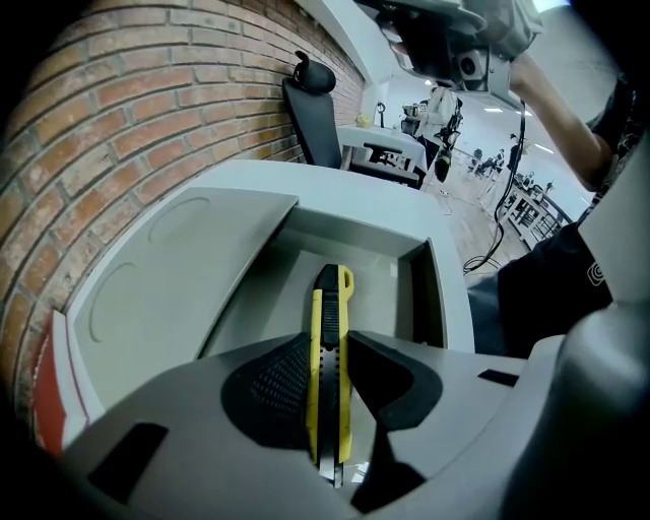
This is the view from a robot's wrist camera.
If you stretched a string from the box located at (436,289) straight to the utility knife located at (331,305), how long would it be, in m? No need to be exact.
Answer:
0.08 meters
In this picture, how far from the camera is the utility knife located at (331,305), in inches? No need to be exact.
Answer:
4 inches
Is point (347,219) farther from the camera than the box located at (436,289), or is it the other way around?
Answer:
point (347,219)
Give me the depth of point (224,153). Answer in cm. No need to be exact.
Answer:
36 centimeters
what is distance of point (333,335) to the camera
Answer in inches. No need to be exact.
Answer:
4 inches
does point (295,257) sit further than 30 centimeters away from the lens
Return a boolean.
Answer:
false
